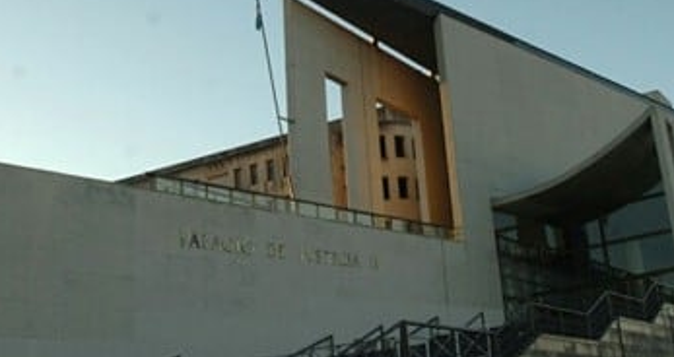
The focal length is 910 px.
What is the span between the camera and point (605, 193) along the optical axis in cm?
3567

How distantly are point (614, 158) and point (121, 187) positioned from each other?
1678 centimetres

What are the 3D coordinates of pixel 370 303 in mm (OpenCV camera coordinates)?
(1189, 4460, 32613)

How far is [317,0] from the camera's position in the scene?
128ft

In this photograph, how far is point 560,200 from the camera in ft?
120

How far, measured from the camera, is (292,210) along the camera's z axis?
104 feet

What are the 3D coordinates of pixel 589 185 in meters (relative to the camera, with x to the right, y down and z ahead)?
(9.71, 0.26, 34.59)

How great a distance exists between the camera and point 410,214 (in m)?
62.3

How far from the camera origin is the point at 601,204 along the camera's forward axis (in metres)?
36.7

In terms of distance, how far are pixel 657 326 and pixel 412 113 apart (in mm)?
22147

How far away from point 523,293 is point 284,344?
12.2 metres

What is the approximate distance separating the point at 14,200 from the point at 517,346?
1439 cm

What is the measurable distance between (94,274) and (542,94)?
23.1 m

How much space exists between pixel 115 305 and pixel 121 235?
6.67ft

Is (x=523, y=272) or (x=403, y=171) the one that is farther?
(x=403, y=171)

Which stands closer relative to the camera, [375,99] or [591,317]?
[591,317]

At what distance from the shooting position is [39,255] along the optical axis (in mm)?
25623

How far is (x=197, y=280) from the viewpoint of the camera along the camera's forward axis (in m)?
28.4

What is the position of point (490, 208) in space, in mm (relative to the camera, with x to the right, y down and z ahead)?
(6280, 1230, 37052)

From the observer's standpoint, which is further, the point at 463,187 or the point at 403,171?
the point at 403,171

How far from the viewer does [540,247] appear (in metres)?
38.3

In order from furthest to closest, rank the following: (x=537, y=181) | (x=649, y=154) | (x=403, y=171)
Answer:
(x=403, y=171), (x=537, y=181), (x=649, y=154)

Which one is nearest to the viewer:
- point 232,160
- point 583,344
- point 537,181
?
point 583,344
